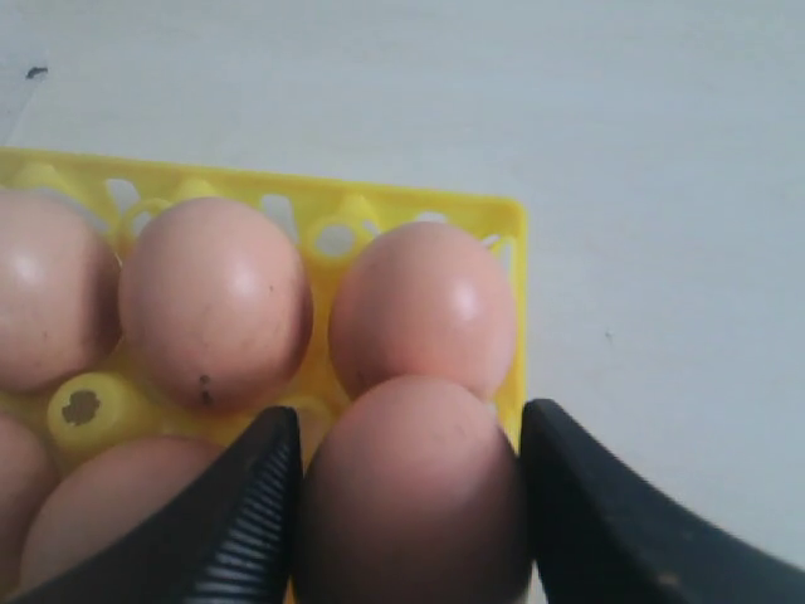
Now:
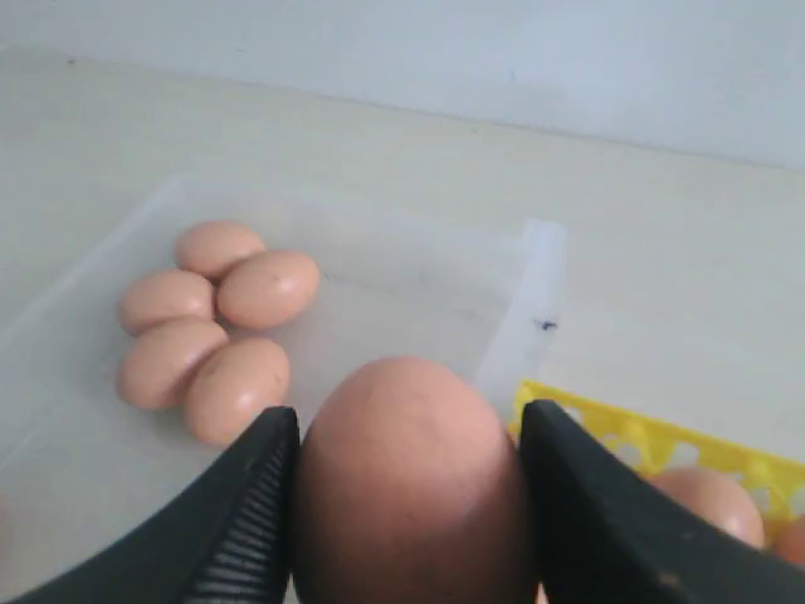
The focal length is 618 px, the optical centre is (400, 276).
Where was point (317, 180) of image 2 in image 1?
out of view
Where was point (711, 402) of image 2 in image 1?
[223, 127]
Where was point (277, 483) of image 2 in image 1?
on the gripper
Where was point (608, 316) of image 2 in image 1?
[116, 45]
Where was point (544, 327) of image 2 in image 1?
[28, 75]
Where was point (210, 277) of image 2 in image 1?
out of view
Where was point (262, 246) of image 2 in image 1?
out of view
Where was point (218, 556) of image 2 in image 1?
on the gripper
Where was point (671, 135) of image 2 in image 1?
out of view
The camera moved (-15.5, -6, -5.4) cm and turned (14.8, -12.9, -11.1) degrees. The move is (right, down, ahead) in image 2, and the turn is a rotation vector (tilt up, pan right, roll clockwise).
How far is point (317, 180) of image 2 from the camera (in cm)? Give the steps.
Same point in image 1: out of view, so can't triangulate
Estimated depth: about 46.2 cm
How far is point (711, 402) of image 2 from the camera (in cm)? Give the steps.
Same point in image 1: (223, 127)
Lens distortion: small
Corrected for the turn = (223, 127) rotated by (-14.8, 12.9, 11.1) degrees = (384, 275)
Disparity in x = 384 - 711 = -327 px
Pixels from centre = 384 - 400 = -16 px
Depth = (focal length * move right - pixels from centre * move ahead) / disparity = (618 * (-15.5) - (-16) * (-5.4)) / (-327) = (-9579 - 86.4) / (-327) = -9665.4 / (-327) = 29.6 cm
